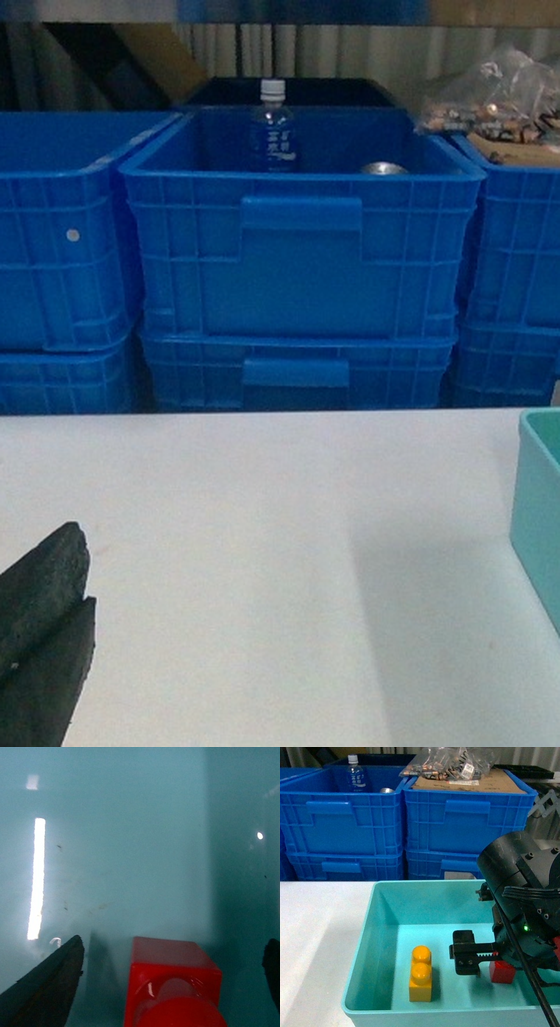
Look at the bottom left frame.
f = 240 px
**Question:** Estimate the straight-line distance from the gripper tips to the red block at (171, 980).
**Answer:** Estimated at 25 mm.

